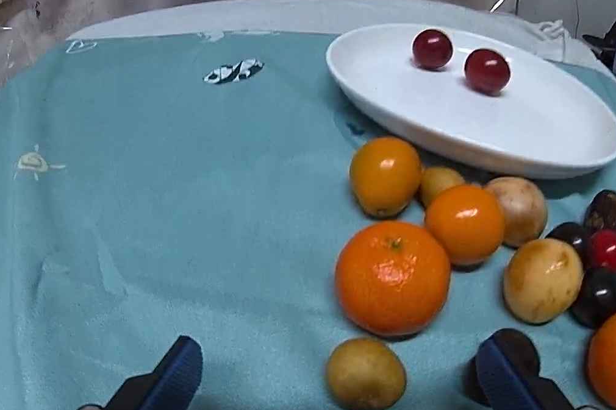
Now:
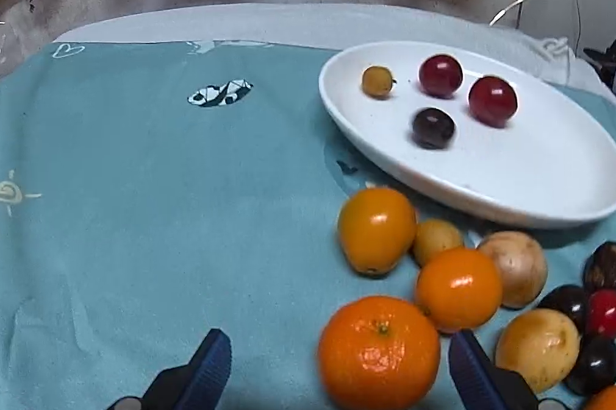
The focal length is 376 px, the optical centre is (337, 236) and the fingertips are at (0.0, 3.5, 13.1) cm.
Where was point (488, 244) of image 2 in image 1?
[490, 186]
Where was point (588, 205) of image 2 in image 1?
[584, 155]
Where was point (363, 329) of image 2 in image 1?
[377, 245]
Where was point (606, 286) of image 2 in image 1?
[605, 228]
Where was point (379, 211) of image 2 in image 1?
[387, 157]
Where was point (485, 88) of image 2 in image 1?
[480, 59]
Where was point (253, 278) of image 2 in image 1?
[272, 222]
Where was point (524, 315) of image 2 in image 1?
[527, 245]
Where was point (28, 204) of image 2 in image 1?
[53, 173]
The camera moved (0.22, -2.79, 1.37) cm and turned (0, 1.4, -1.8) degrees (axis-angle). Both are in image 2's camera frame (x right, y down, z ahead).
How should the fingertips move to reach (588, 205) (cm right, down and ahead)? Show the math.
Same point in image 1: (584, 155)
Lens distortion: too large to triangulate
Depth by eye ≈ 21.9 cm
Right of the camera ≈ 17.5 cm
Down from the camera ≈ -2.2 cm
From the fingertips = (right, down, depth) - fingertips = (17.5, -2.2, 21.9) - (0.0, 3.5, 13.1) = (17.5, -5.7, 8.8) cm
Between the fingers? no
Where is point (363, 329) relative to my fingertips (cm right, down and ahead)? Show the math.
Same point in image 1: (377, 245)
Lens distortion: small
With the camera's turn undone = (377, 245) rotated by (0, -1.4, 1.8) degrees = (367, 246)
Parallax in y = 246 - 329 = -83 px
Pixels from centre = 246 - 236 = 10 px
Depth = (focal length × move down - pixels from centre × move ahead) / parallax = (376 × (-2.79) - 10 × 1.37) / (-83) = (-1049.04 - 13.7) / (-83) = -1062.74 / (-83) = 12.8 cm
Right of the camera = (x - centre x) × depth / focal length = (363 - 337) × 12.8 / 376 = 0.9 cm
Down from the camera = (y - centre y) × depth / focal length = (329 - 236) × 12.8 / 376 = 3.2 cm
From the fingertips = (right, down, depth) - fingertips = (0.9, 3.2, 12.8) - (0.0, 3.5, 13.1) = (0.9, -0.3, -0.3) cm
Between the fingers? yes
